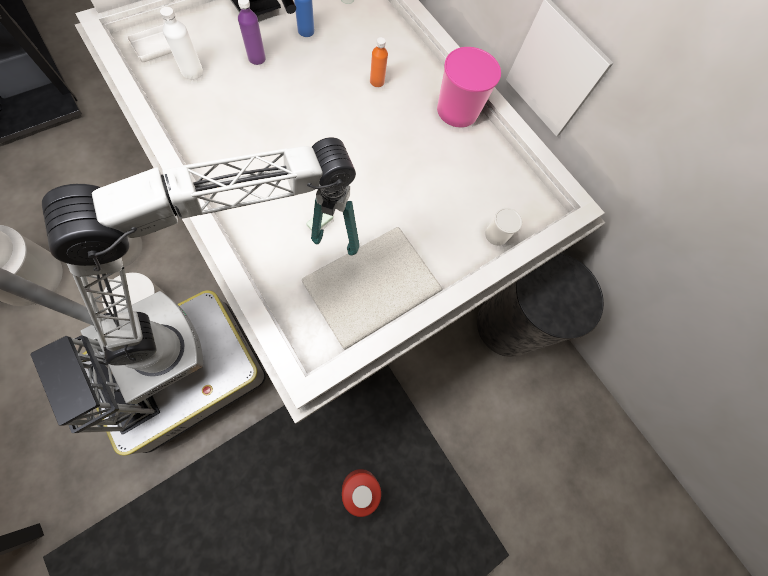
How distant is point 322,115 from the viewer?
1.633 metres

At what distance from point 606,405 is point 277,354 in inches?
75.75

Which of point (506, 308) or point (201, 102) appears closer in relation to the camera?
point (201, 102)

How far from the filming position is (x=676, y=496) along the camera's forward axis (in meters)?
2.078

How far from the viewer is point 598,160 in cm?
155.3

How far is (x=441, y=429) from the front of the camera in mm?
2071

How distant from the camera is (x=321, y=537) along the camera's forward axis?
6.023 ft

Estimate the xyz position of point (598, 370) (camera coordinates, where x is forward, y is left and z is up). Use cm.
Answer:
(221.7, -122.4, -47.1)

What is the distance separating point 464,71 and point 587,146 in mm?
577

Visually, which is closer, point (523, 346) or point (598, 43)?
point (598, 43)

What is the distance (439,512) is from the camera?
6.300 feet

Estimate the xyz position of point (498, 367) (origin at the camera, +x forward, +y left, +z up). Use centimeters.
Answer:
(221.3, -65.2, -45.3)

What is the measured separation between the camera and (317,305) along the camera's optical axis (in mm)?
1343

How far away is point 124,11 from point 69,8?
1796 millimetres

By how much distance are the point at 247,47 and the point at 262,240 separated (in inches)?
33.56

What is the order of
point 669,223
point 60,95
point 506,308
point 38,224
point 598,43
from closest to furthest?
point 598,43, point 669,223, point 506,308, point 38,224, point 60,95

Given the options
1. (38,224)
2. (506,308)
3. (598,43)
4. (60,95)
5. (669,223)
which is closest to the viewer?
(598,43)

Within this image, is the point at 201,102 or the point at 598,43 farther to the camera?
the point at 201,102

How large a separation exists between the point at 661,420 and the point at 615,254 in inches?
37.56

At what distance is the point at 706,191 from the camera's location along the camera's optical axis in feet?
4.177

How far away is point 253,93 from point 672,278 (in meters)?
1.862

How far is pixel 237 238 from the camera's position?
1414 millimetres

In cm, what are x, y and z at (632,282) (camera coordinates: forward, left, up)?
(170.8, -109.2, 2.4)
